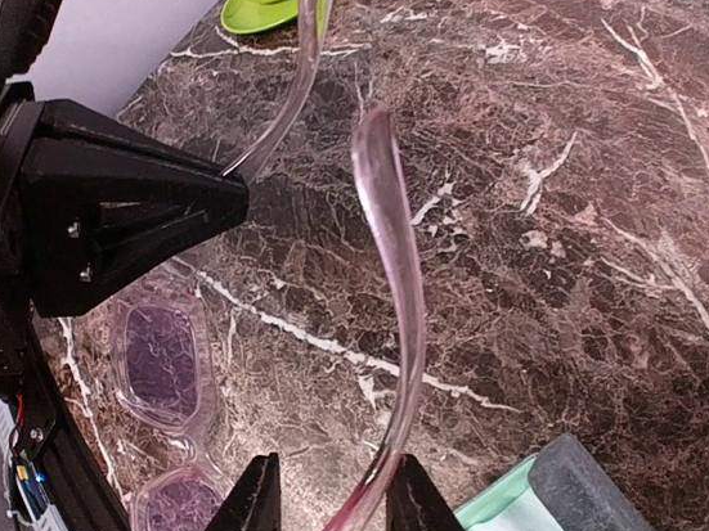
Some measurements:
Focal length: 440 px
From this vantage point, how far off is the spot at pixel (225, 269), in mm? No need to be exact. Answer: 319 mm.
What distance separates the spot at pixel (73, 423) from the camera, in mm? No need to be exact. Answer: 322 mm.
Looking at this photo, is the spot at pixel (49, 289) farther from the camera than the spot at pixel (658, 5)? Write 1 for yes and 0 for no. Answer: 0
